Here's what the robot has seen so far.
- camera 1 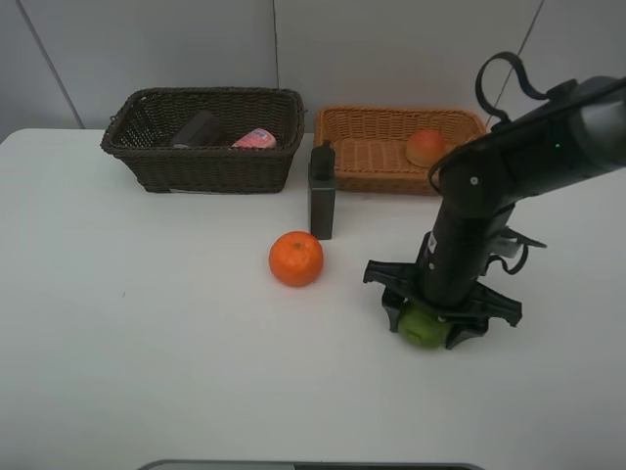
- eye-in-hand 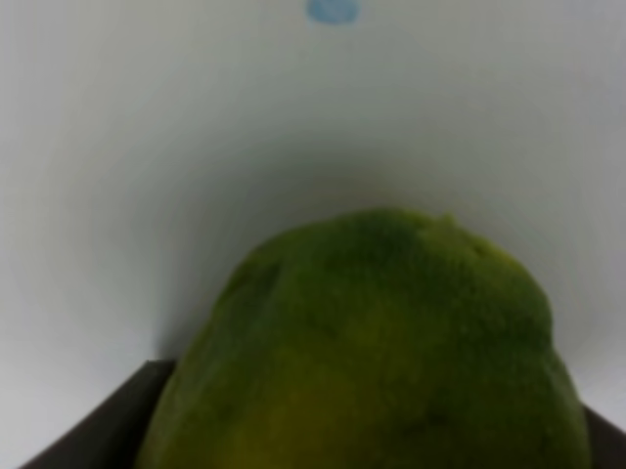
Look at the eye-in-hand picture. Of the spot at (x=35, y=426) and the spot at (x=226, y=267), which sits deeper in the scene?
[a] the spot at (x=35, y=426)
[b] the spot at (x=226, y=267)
[b]
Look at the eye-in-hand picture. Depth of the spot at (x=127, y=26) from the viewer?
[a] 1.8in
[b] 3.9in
[b]
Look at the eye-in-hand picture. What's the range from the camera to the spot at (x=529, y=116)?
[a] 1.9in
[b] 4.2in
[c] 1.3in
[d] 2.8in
[b]
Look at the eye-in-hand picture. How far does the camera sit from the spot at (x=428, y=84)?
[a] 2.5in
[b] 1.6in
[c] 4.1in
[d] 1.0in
[c]
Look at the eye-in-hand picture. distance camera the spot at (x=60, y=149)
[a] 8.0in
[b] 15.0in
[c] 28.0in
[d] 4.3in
[d]
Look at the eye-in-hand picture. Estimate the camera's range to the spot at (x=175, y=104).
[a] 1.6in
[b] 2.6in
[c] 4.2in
[c]
